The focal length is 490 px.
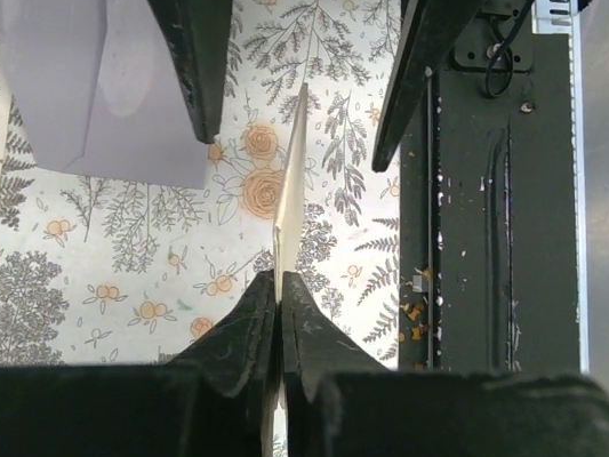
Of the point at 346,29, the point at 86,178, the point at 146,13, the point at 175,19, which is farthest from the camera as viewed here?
the point at 346,29

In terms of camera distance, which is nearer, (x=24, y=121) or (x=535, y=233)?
(x=24, y=121)

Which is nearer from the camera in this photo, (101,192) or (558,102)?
(101,192)

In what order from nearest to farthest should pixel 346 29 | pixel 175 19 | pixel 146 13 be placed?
pixel 175 19, pixel 146 13, pixel 346 29

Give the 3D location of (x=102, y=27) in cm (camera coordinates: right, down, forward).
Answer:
(-14.8, -14.7, 35.1)

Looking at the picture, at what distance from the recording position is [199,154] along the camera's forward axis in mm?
381

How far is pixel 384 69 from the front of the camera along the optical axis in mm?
409

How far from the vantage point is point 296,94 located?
1.303ft

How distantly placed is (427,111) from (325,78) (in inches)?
3.61

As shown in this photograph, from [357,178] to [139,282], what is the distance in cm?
18.9

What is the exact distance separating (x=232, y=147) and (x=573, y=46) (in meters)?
0.31

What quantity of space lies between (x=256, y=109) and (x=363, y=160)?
96 millimetres

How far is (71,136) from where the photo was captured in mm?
365

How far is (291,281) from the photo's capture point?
0.430ft

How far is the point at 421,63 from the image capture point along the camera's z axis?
12.8cm

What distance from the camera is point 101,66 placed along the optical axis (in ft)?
1.16

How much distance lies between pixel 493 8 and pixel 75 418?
453 millimetres

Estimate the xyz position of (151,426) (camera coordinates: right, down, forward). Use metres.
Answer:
(-0.010, 0.013, 0.031)

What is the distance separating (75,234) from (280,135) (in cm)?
17.6

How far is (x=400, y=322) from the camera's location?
401 mm

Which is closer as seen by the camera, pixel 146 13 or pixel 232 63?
pixel 146 13

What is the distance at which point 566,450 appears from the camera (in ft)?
0.10

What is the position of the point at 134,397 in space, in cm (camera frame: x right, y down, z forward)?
(-1.1, 1.1, 3.2)
